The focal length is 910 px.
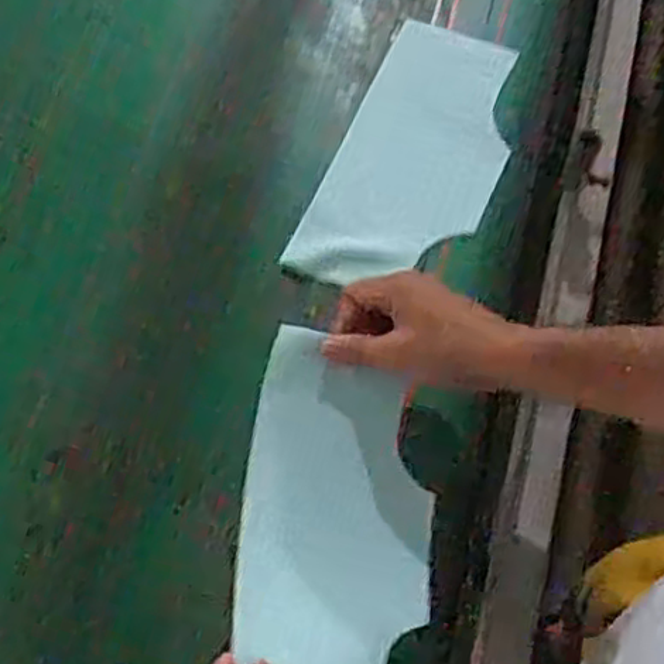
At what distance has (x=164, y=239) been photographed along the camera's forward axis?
35.18 inches

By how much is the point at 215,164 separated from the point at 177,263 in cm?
10.4

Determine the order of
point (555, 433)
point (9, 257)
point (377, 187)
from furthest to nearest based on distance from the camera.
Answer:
point (9, 257) → point (377, 187) → point (555, 433)

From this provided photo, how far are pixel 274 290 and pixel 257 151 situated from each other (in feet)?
0.45

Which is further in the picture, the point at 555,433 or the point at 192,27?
the point at 192,27

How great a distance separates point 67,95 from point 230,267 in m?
0.22

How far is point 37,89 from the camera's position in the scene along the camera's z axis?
2.770 ft

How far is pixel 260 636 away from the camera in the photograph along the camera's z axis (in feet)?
1.85

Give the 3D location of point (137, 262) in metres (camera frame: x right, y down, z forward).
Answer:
(-0.193, -0.069, 0.895)

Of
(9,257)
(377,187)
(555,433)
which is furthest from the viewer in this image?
(9,257)

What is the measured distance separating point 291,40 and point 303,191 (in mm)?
141

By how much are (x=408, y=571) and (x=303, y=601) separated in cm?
8.8

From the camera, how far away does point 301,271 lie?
75.8 centimetres

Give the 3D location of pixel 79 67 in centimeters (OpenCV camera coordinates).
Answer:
(-23.3, -24.4, 83.6)

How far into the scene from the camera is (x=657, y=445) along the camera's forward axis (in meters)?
0.61

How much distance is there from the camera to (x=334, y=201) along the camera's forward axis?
78.5 cm

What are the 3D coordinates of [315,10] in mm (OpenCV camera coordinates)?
(-16, -301, 862)

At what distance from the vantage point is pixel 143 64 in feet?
2.75

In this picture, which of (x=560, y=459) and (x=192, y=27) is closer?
(x=560, y=459)

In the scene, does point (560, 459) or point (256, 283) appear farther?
point (256, 283)

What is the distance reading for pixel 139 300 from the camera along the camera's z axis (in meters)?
0.91

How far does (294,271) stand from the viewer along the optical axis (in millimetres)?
758

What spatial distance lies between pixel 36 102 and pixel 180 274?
210mm
